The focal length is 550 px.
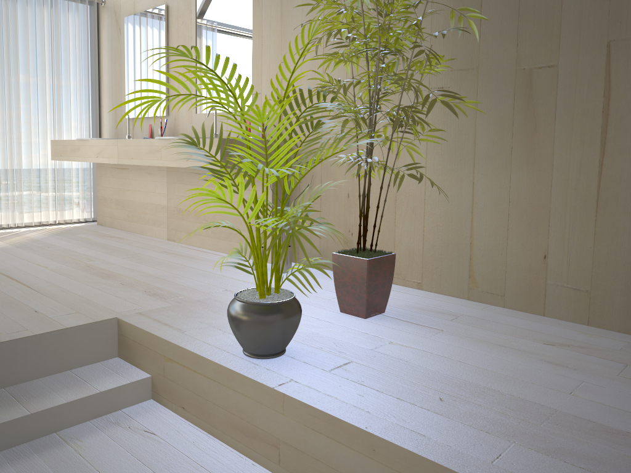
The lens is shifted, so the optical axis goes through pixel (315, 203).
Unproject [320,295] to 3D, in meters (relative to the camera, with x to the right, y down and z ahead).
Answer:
(0.03, 0.45, 2.70)

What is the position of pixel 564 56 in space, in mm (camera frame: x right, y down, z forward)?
(1048, -620, 2293)

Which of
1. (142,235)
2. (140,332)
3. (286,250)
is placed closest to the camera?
(286,250)

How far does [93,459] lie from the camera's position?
1.70 meters

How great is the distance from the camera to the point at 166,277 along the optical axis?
3019 mm

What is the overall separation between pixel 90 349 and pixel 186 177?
199cm

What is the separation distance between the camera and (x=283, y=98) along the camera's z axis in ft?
5.84

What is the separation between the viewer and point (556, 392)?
163 centimetres

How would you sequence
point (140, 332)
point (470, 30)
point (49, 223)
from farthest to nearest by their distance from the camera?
1. point (49, 223)
2. point (470, 30)
3. point (140, 332)

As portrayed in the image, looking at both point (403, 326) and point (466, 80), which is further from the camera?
point (466, 80)

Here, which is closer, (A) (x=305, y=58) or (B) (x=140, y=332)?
(B) (x=140, y=332)

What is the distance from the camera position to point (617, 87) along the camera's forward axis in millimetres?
2165

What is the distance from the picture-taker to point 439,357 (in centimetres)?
189

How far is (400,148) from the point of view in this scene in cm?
256

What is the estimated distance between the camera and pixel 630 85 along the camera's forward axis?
213 centimetres

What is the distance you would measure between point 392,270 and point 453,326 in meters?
0.35

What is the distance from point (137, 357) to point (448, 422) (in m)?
1.30

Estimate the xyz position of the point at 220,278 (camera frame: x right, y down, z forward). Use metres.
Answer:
(-0.53, 0.41, 3.03)

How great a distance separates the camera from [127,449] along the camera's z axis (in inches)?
69.2

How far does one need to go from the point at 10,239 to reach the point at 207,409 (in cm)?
309

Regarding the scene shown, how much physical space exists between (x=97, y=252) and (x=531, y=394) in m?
2.99

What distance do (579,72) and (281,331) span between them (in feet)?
5.28

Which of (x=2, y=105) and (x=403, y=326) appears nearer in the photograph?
(x=403, y=326)
